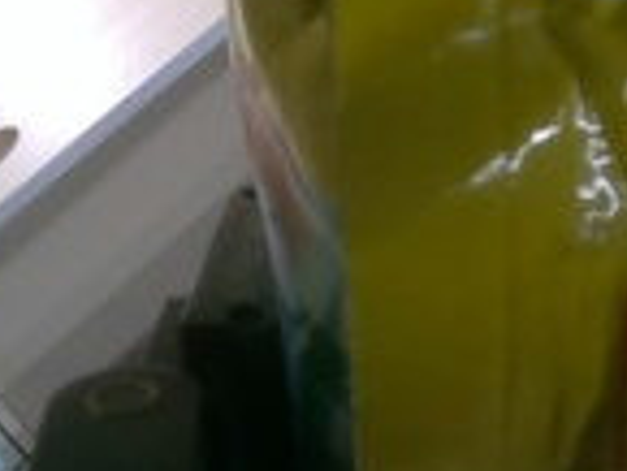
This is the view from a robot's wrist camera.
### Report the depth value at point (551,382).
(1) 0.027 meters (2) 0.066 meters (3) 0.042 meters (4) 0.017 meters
(2) 0.066 meters

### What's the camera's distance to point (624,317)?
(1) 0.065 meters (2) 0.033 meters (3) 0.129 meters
(1) 0.065 meters

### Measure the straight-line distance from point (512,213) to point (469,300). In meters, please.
0.007 meters

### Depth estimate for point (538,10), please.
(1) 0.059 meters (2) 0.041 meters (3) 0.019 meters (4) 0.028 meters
(1) 0.059 meters

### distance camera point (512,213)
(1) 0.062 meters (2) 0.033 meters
(1) 0.062 meters

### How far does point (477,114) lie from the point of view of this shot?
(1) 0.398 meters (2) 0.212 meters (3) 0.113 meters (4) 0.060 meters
(4) 0.060 meters

